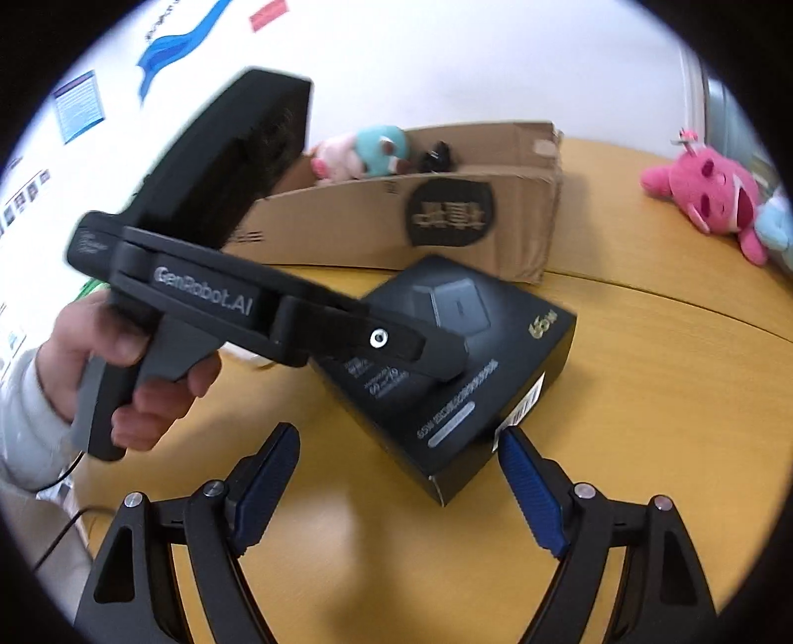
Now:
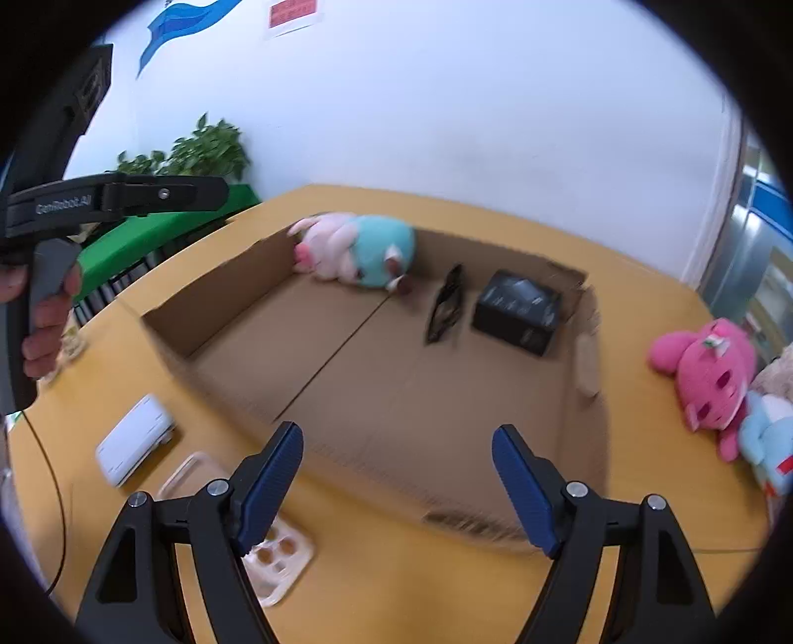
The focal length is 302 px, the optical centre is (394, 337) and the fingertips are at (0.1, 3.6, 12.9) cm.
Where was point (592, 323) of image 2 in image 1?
[556, 140]
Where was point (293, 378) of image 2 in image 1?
[316, 248]
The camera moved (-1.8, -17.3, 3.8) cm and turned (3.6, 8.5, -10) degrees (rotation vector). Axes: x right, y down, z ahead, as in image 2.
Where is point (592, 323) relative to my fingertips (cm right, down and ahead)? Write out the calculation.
In image 1: (556, 140)
Lens distortion: too large to triangulate
Estimated depth ≈ 27.0 cm
Right of the camera ≈ 21.0 cm
Down from the camera ≈ -1.5 cm
From the fingertips = (right, down, depth) - fingertips = (21.0, -1.5, 27.0) - (0.1, 3.6, 12.9) = (20.9, -5.1, 14.1) cm
Is that point where the fingertips would close? no
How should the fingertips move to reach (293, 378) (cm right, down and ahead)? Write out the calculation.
In image 1: (316, 248)
Lens distortion: too large to triangulate
Estimated depth ≈ 29.8 cm
Right of the camera ≈ -10.4 cm
Down from the camera ≈ 4.2 cm
From the fingertips = (right, down, depth) - fingertips = (-10.4, 4.2, 29.8) - (0.1, 3.6, 12.9) = (-10.5, 0.6, 16.9) cm
Is that point where the fingertips would close? no
